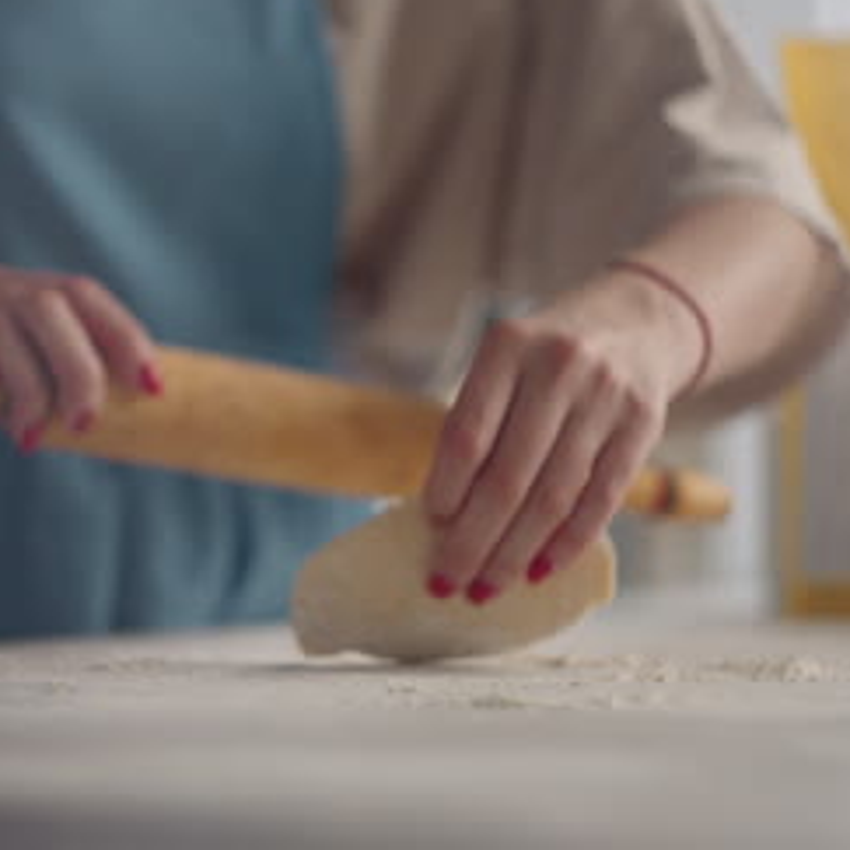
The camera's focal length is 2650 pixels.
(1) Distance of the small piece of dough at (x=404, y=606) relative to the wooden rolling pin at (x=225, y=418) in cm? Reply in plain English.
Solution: Looks like 16.0 centimeters.
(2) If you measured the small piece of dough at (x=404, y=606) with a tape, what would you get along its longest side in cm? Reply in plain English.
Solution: Around 11.5 centimeters long.
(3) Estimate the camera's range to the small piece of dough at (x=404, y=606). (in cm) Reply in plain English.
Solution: The depth is 96.1 centimeters.
